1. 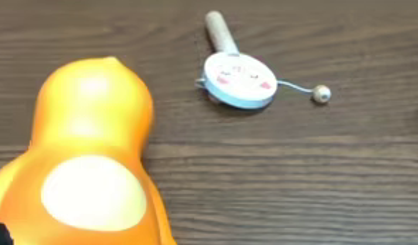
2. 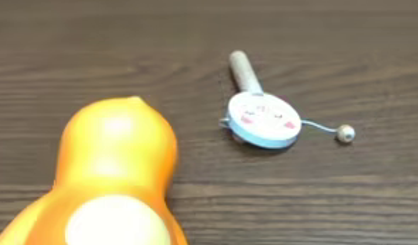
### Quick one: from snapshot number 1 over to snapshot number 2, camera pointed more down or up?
up

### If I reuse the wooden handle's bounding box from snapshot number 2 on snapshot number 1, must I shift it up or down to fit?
up

